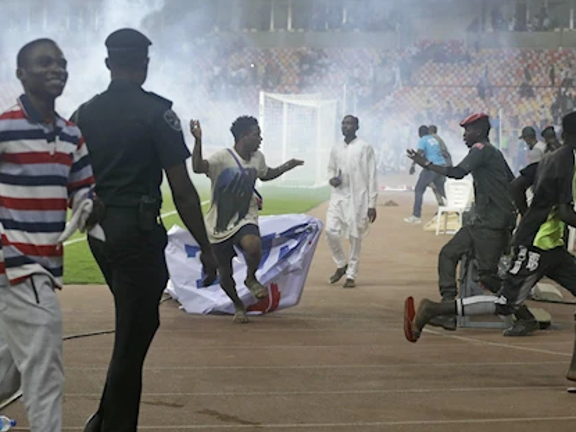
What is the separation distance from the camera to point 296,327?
1059 centimetres

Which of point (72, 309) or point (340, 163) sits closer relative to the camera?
point (72, 309)

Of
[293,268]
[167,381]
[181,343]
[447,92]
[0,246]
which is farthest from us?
[447,92]

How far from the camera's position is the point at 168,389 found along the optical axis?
7.64 metres

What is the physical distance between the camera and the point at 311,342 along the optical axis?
9.69 metres

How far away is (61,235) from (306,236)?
6535 millimetres

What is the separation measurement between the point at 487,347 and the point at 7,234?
529cm

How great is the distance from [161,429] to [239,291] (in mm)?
4698

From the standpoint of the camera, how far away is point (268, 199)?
30097mm

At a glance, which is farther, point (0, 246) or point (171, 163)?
point (171, 163)

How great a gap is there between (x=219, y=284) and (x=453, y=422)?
4.42 metres

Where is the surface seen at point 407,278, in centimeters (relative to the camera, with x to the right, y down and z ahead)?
(138, 72, 1466)

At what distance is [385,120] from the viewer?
4834cm

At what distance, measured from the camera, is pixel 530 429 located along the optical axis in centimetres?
658

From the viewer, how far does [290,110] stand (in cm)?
3685

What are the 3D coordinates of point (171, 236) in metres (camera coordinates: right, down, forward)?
(-1.09, 0.19, 11.90)

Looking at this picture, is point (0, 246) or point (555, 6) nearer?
point (0, 246)

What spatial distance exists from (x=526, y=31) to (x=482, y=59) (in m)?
2.39

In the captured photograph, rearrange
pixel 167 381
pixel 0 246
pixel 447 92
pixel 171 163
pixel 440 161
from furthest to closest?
pixel 447 92 → pixel 440 161 → pixel 167 381 → pixel 171 163 → pixel 0 246

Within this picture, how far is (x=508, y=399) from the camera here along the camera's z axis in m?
7.43

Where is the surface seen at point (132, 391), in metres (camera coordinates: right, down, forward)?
(-0.70, 0.79, 5.77)

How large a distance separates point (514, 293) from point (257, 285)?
2.79 meters

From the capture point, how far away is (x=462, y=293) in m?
10.8
